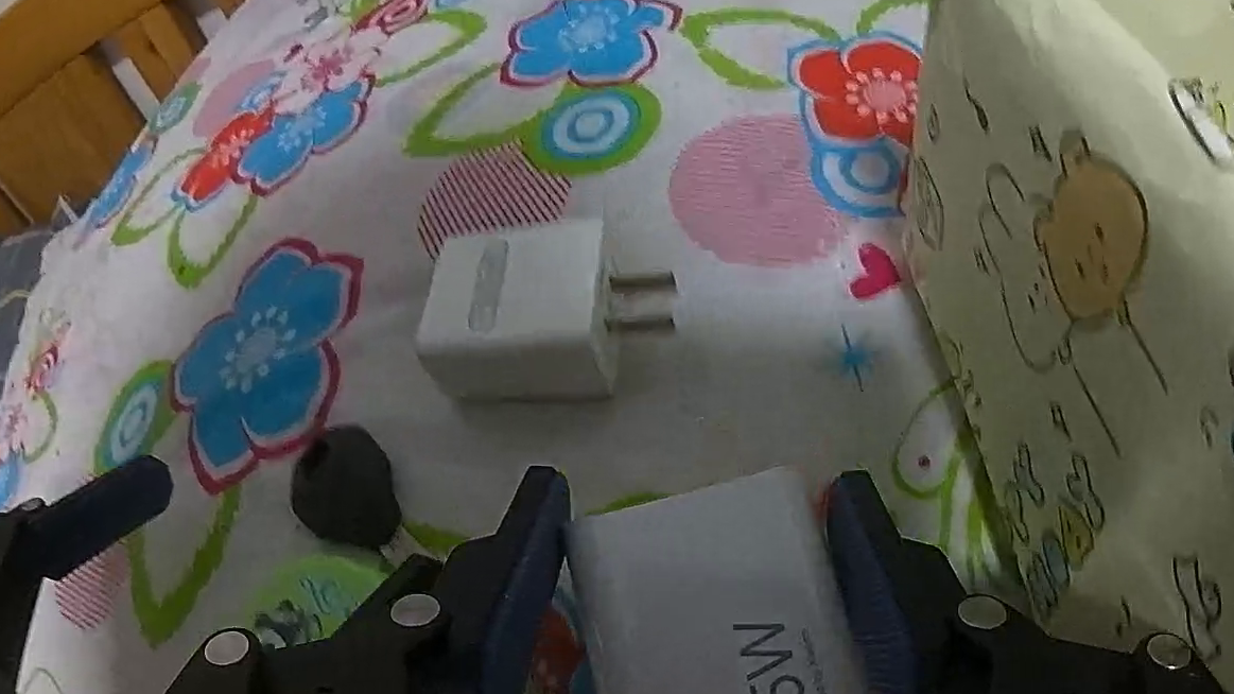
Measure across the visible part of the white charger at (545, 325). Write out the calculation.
Real span: about 4.2 cm
Edge pixels: (544, 226), (546, 398)
Span in pixels = sqrt((546 - 544)^2 + (398 - 226)^2) = 172 px
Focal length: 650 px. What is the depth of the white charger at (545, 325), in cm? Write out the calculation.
Depth = focal length * real span / span in pixels = 650 * 4.2 / 172 = 15.9 cm
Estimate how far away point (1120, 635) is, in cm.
7.6
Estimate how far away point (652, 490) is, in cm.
14.3
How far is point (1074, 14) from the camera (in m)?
0.065
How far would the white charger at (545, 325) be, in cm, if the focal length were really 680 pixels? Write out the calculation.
Depth = focal length * real span / span in pixels = 680 * 4.2 / 172 = 16.6 cm
